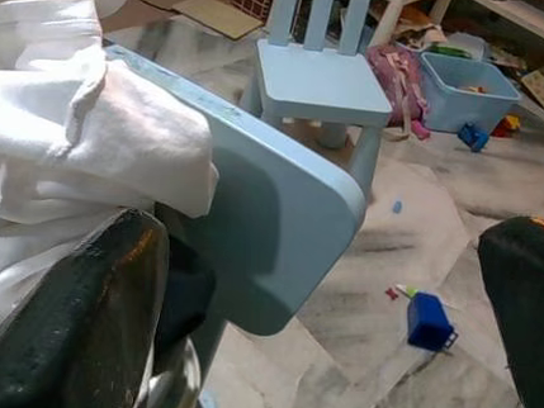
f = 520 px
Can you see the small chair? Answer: yep
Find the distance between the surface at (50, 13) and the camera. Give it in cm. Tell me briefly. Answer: Looks like 32.1 cm.
